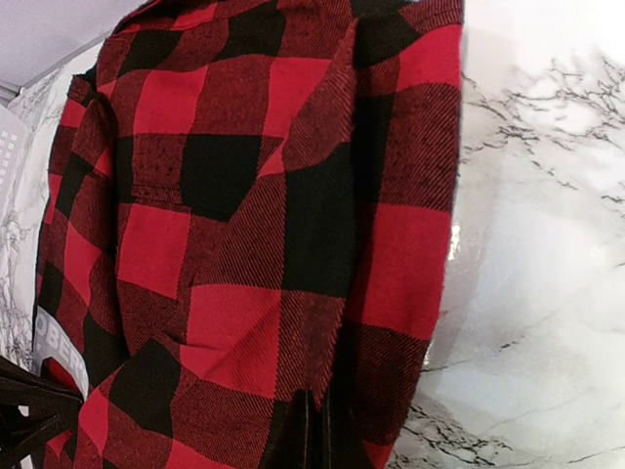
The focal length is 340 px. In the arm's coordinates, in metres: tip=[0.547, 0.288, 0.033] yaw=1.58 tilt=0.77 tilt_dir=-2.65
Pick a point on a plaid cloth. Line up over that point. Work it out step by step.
Plaid cloth: pixel (248, 220)
Where the gripper would land: (330, 388)
Offset right in the image ≈ -0.023 m
Offset up in the image ≈ 0.060 m
Image right, in the arm's axes = (cos(yaw), sin(yaw)) = (cos(1.58), sin(1.58)) = (-0.009, 1.000)
Image up, in the arm's axes = (-sin(yaw), cos(yaw)) = (-1.000, -0.009)
Move = offset right × image right + offset up × image up = -0.023 × (-0.009, 1.000) + 0.060 × (-1.000, -0.009) = (-0.060, -0.024) m
Goal = tip + move = (0.547, 0.288) + (-0.060, -0.024) = (0.487, 0.264) m
Length of the move = √((-0.060)² + (-0.024)²) = 0.065 m
Lined up before the move (within 0.02 m)? 0.065 ≥ 0.02, so no
